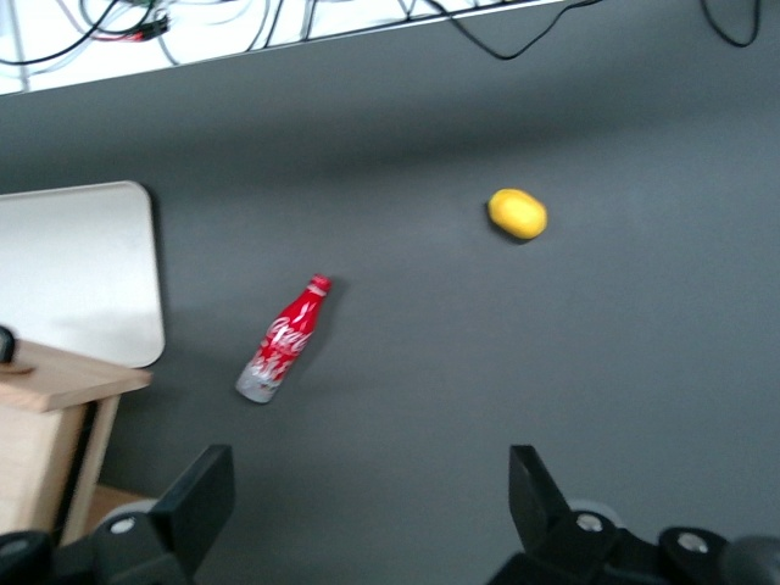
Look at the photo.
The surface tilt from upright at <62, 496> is 9°.
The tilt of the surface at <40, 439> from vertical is 84°.
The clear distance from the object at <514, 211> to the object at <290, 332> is 24 cm.
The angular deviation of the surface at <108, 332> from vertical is 90°.
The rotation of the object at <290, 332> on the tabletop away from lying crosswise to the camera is 57°.
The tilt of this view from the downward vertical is 2°.
